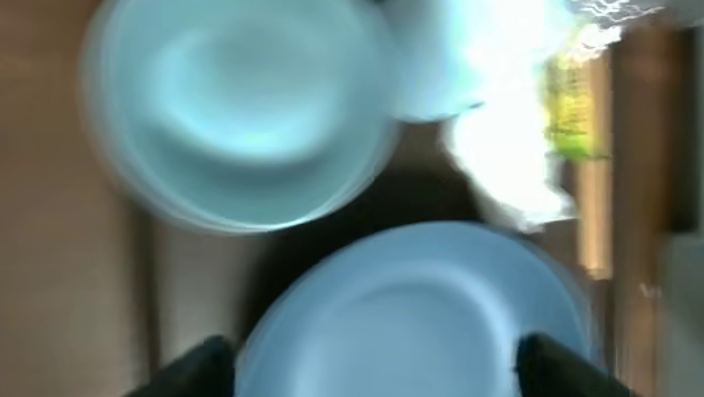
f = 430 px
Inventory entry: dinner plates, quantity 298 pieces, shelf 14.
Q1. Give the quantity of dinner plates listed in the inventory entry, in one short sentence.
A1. The entry lists 298 pieces.

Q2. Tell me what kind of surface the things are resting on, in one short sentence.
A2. They are on a dark brown surface that looks like wood.

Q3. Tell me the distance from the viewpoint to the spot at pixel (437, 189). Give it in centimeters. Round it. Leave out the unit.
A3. 26

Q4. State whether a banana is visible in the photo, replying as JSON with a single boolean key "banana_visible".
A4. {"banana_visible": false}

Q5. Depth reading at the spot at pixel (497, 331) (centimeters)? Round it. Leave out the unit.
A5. 27

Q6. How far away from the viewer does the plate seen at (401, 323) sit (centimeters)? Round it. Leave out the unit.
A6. 25

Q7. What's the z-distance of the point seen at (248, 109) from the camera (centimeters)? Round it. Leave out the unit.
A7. 23

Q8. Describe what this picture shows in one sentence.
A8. A blurry view from above shows a pale bluish bowl and a blue plate on a dark brown surface, with a bright white object and a yellow-green item nearby and dark gripper tips at the bottom edge.

